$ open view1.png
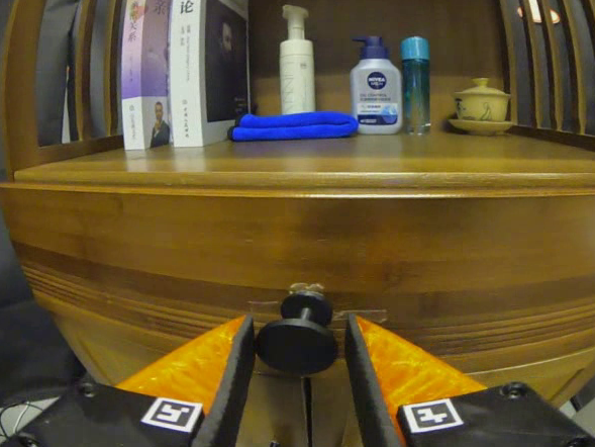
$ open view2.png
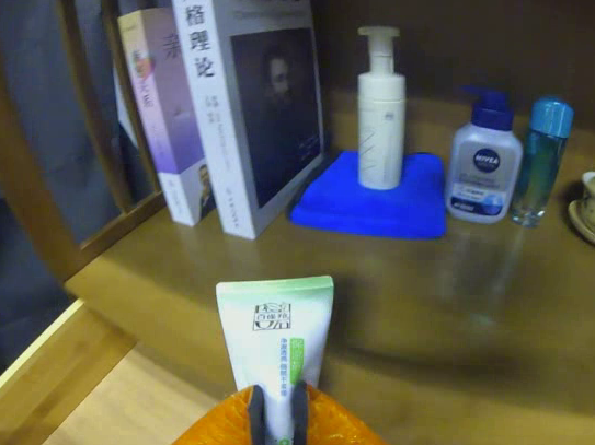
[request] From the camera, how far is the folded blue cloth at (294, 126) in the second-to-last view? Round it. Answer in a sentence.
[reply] The folded blue cloth at (294, 126) in the second-to-last view appears at a camera distance of 13 inches.
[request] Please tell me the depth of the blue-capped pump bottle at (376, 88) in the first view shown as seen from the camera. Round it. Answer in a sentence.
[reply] Looking through the camera, the blue-capped pump bottle at (376, 88) in the first view shown is about 14 inches away.
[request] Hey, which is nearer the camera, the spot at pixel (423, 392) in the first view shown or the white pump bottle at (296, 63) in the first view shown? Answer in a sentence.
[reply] Of the white pump bottle at (296, 63) in the first view shown and the spot at pixel (423, 392) in the first view shown, the one nearer the lens is the spot at pixel (423, 392) in the first view shown.
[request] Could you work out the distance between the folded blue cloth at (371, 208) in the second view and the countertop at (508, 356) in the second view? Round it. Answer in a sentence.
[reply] Measured point to point, the folded blue cloth at (371, 208) in the second view and the countertop at (508, 356) in the second view are 7 inches apart.
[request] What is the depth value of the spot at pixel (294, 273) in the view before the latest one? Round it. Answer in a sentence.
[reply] The depth at the spot at pixel (294, 273) in the view before the latest one is 6 inches.
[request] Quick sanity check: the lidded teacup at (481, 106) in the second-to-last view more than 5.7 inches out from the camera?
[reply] yes
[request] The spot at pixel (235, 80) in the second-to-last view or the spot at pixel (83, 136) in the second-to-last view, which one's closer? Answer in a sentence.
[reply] Between the spot at pixel (83, 136) in the second-to-last view and the spot at pixel (235, 80) in the second-to-last view, the one closer to the camera is the spot at pixel (83, 136) in the second-to-last view.
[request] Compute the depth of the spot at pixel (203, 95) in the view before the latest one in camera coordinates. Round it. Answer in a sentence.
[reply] The spot at pixel (203, 95) in the view before the latest one sits 12 inches from the camera.
